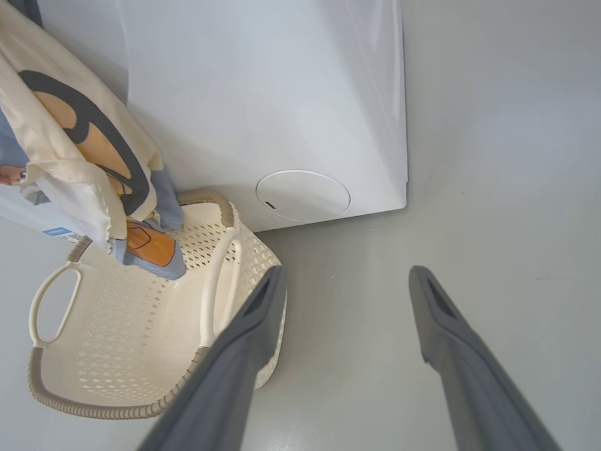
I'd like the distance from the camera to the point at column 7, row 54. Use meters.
0.223 meters
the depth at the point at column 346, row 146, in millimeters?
273 millimeters
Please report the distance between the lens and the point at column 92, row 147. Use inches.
9.9 inches
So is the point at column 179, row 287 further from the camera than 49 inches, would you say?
No
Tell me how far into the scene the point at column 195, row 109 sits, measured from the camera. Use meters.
0.255 meters
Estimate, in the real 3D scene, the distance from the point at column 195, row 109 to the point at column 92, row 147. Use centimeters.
8.2 centimeters
